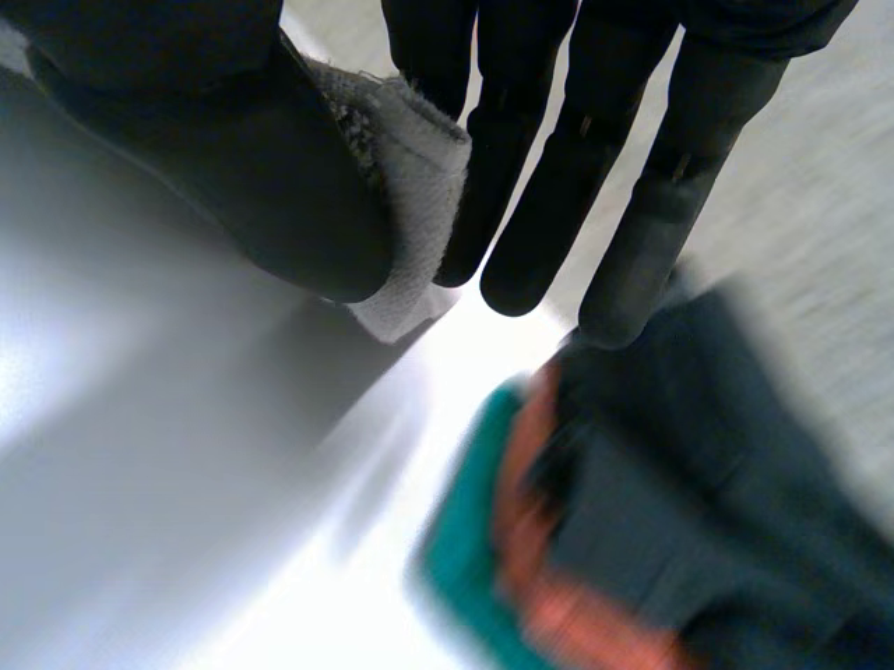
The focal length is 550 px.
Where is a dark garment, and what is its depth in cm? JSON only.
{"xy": [713, 519], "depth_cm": 17.7}
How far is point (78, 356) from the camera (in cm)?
19.2
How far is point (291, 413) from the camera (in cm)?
24.6
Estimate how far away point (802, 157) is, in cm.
50.4
